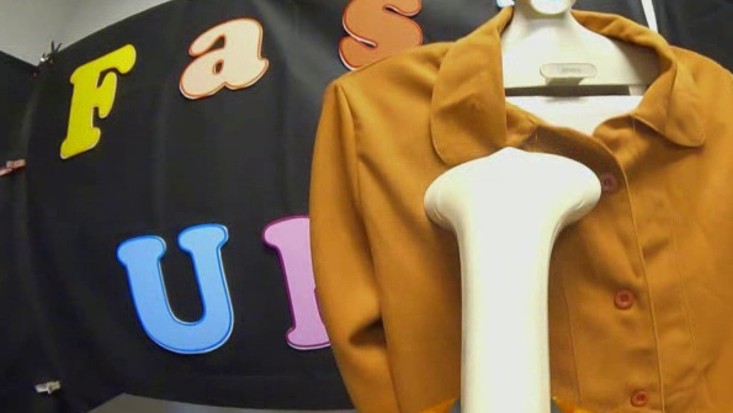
depth of the garment steamer located at (506,348)
Give it in centimeters. No need to be exact. Reply in plain English. The camera is 11 cm from the garment steamer located at (506,348).
does the camera sit more than 50 cm from the orange-brown buttoned shirt located at (685,261)
Return a boolean. False
Check if the spot at (248,139) is closer to camera than the spot at (676,360). Return a boolean. False
Checking: how far is the spot at (651,5) from my camera right now (centimeters)? No need to be exact. Reply in plain English. I'd say 88 cm.
Determine the distance from the orange-brown buttoned shirt located at (685,261) to the garment steamer located at (506,348). Give it in centimeters. No need to be exact. Reply in plain English. My estimate is 24 cm.
Give the depth of the spot at (274,244) relative to the camera. Give it in centimeters. No need to be exact. Reply in plain English. It's about 86 cm away.
Compute the depth of the spot at (207,254) in camera coordinates. Give it in centimeters. No need to be exact. Reply in plain English. 87 cm from the camera.
